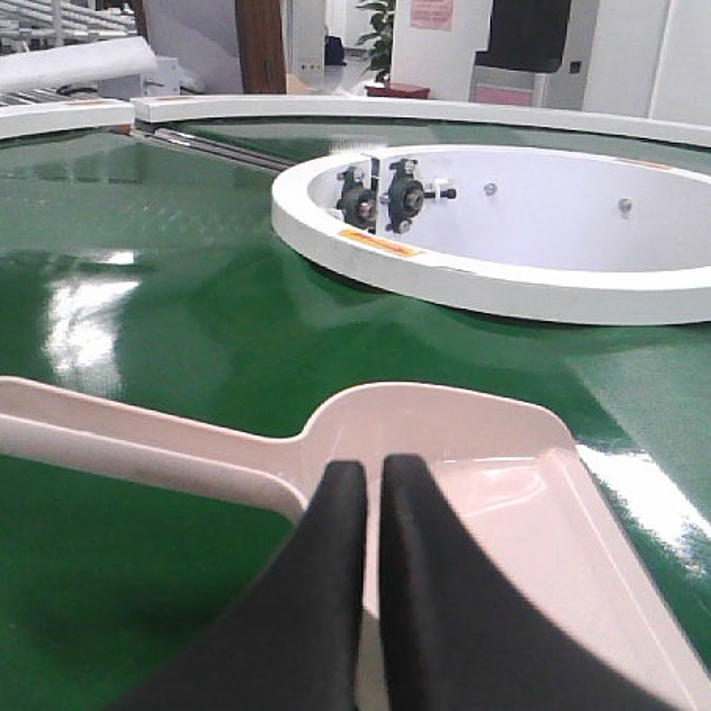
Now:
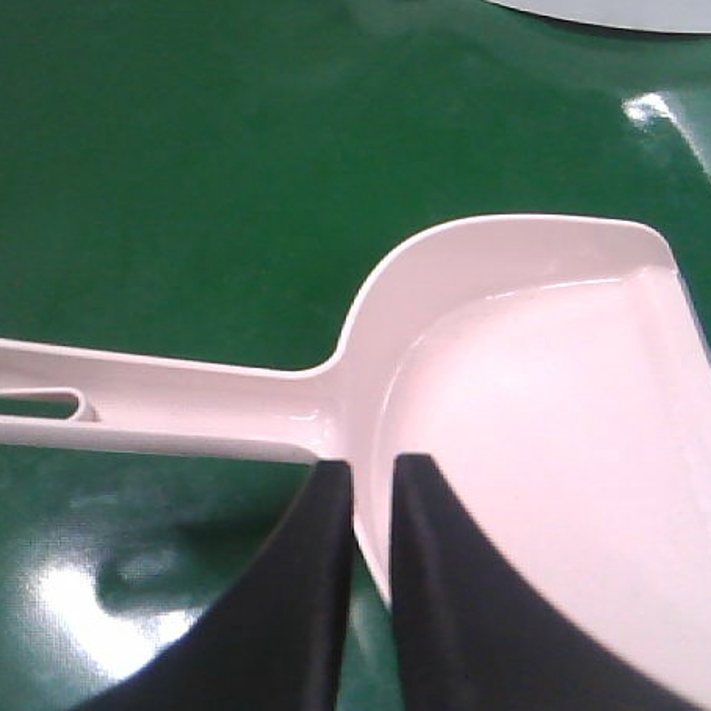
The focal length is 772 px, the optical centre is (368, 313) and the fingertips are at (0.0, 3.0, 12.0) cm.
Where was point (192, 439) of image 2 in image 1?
[182, 464]
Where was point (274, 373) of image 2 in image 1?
[251, 436]
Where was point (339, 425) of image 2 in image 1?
[302, 486]
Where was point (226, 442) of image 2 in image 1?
[207, 468]
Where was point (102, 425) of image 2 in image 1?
[115, 441]
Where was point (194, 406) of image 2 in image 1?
[185, 451]
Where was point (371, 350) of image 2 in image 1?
[331, 447]
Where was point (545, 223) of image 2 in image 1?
[469, 396]
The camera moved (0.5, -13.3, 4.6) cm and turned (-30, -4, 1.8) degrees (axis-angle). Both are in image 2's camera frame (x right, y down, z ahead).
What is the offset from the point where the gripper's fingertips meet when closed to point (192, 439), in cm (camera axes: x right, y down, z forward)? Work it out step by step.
Match in image 1: (182, 464)
Lens distortion: small
With the camera's turn undone = (182, 464) rotated by (30, 4, -1.8) degrees = (232, 54)
Disparity in y = 54 - 439 = -385 px
Pixels from centre = 54 - 313 = -259 px
Depth = (focal length · move down - pixels from centre · move ahead) / disparity = (772 · (-13.3) - (-259) · 4.6) / (-385) = (-10267.6 - (-1191.4)) / (-385) = -9076.2 / (-385) = 23.6 cm
Right of the camera = (x - centre x) · depth / focal length = (192 - 368) · 23.6 / 772 = -5.4 cm
Down from the camera = (y - centre y) · depth / focal length = (439 - 313) · 23.6 / 772 = 3.9 cm
From the fingertips = (right, down, depth) - fingertips = (-5.4, 3.9, 23.6) - (0.0, 3.0, 12.0) = (-5.4, 0.9, 11.6) cm
Between the fingers? no
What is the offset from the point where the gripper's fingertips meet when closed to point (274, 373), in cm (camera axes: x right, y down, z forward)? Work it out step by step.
Match in image 1: (251, 436)
Lens distortion: small
With the camera's turn undone = (251, 436) rotated by (30, 4, -1.8) degrees = (299, 21)
Disparity in y = 21 - 373 = -352 px
Pixels from centre = 21 - 313 = -292 px
Depth = (focal length · move down - pixels from centre · move ahead) / disparity = (772 · (-13.3) - (-292) · 4.6) / (-352) = (-10267.6 - (-1343.2)) / (-352) = -8924.4 / (-352) = 25.4 cm
Right of the camera = (x - centre x) · depth / focal length = (274 - 368) · 25.4 / 772 = -3.1 cm
Down from the camera = (y - centre y) · depth / focal length = (373 - 313) · 25.4 / 772 = 2.0 cm
From the fingertips = (right, down, depth) - fingertips = (-3.1, 2.0, 25.4) - (0.0, 3.0, 12.0) = (-3.1, -1.0, 13.4) cm
Between the fingers? no
